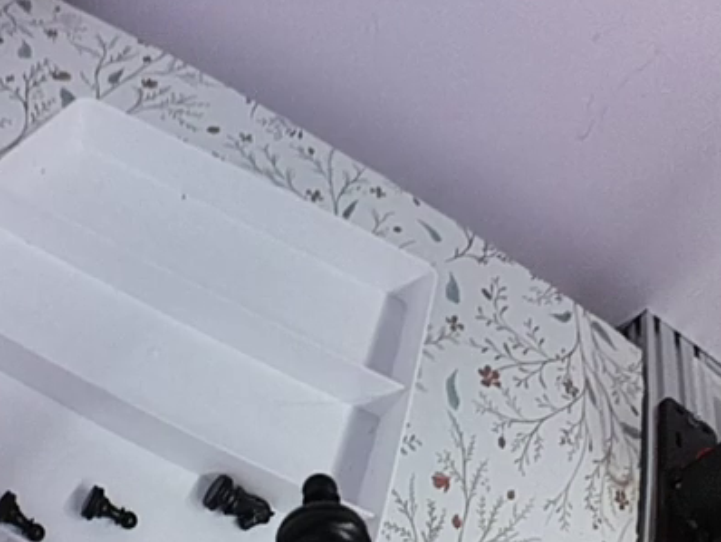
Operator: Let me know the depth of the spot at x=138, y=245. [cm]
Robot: It's 35.2 cm away.
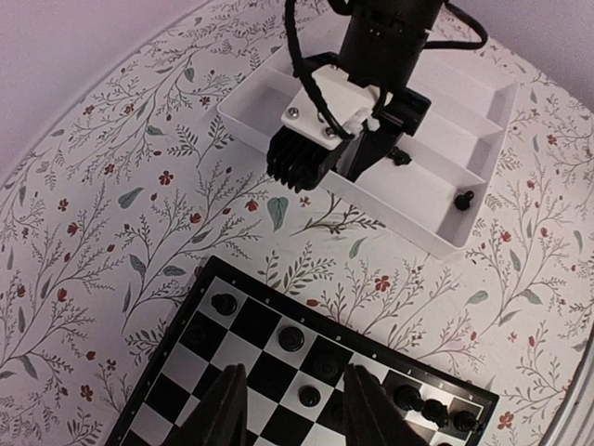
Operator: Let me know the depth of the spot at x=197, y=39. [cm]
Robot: It's 39.8 cm away.
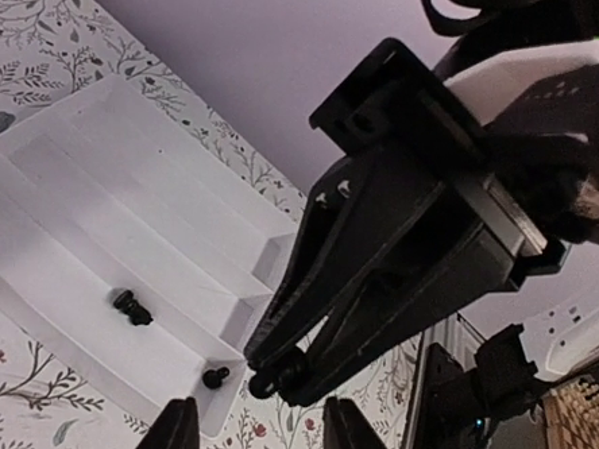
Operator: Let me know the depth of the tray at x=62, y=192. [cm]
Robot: It's 35.3 cm away.
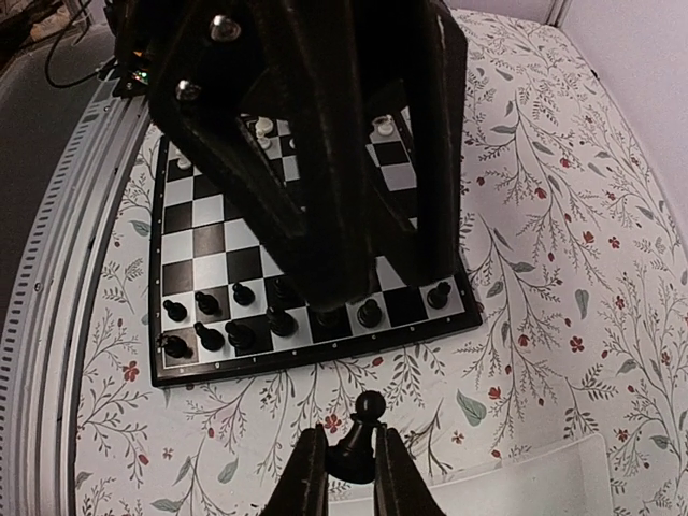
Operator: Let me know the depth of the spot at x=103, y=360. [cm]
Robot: It's 28.2 cm away.
